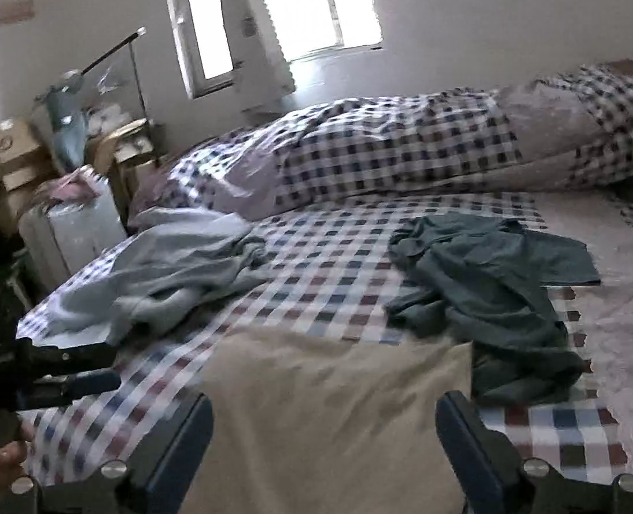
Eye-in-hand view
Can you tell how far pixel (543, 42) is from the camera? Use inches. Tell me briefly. About 36.7 in.
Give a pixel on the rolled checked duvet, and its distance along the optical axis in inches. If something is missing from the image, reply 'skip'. (420, 149), 33.1 in
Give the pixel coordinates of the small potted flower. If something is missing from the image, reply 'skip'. skip
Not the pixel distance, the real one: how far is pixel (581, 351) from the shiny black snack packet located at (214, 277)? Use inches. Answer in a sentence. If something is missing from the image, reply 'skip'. skip
